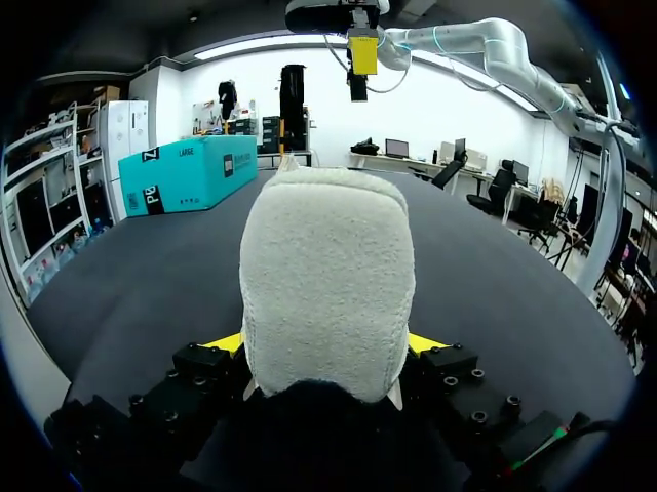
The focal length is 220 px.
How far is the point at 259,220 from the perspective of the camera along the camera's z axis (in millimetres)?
64

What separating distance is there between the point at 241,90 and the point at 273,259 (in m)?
3.646

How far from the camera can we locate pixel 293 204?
0.206 feet

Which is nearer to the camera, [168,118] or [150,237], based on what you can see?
[150,237]

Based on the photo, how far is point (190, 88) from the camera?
229.3cm

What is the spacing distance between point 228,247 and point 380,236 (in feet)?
0.814

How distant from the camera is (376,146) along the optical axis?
2540 millimetres

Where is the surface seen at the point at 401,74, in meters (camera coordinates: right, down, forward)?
(1.145, -2.697, 2.325)

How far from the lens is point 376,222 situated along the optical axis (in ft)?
0.201

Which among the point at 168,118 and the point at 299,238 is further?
the point at 168,118

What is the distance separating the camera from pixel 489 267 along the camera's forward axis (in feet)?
0.781

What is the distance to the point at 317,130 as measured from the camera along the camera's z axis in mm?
2733

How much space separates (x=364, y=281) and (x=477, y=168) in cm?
419.0

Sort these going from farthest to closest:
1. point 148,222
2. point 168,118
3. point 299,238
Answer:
point 168,118
point 148,222
point 299,238

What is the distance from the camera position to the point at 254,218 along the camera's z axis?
66 millimetres

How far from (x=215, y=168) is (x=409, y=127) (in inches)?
125.83

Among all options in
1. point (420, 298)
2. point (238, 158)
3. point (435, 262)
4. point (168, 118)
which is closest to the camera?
point (420, 298)

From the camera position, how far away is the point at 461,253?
270 millimetres

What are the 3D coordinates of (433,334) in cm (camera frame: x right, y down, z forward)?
(8.5, 6.6, 14.8)

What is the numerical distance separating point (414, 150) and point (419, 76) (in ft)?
4.265

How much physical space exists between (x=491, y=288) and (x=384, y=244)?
22.6cm

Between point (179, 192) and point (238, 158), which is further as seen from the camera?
point (238, 158)

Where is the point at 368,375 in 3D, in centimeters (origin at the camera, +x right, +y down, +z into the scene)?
(1.4, 4.2, 6.3)
